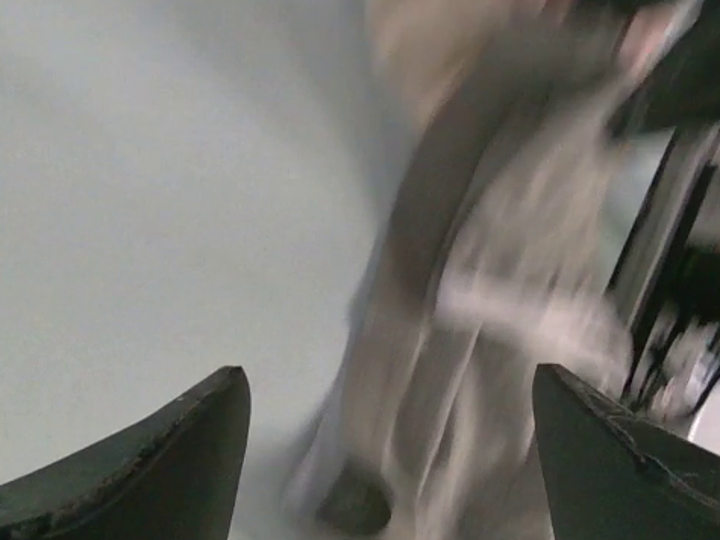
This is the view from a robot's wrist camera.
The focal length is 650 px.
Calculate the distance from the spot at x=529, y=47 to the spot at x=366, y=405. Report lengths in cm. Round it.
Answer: 18
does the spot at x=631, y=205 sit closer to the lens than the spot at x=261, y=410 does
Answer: no
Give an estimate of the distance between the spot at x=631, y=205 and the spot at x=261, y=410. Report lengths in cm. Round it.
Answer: 29
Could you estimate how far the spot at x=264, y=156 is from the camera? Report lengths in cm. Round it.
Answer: 27
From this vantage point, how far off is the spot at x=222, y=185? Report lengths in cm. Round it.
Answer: 26
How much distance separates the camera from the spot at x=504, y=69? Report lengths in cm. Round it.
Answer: 30
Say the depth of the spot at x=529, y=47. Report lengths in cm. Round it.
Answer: 30
